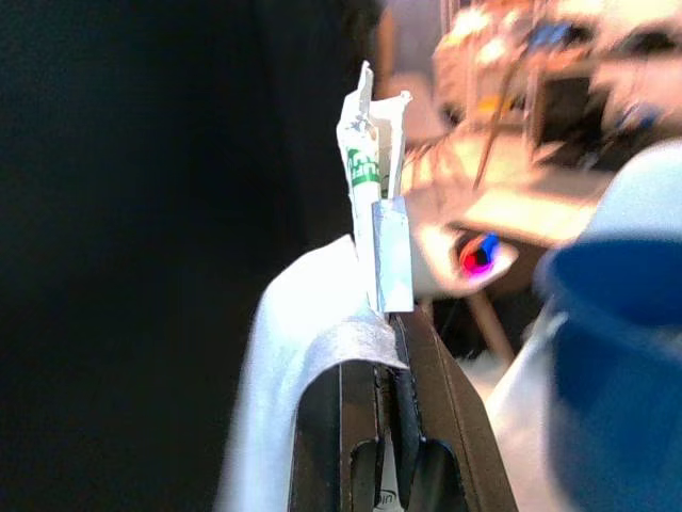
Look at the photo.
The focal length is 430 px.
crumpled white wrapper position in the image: [375, 180]
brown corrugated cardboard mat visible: false
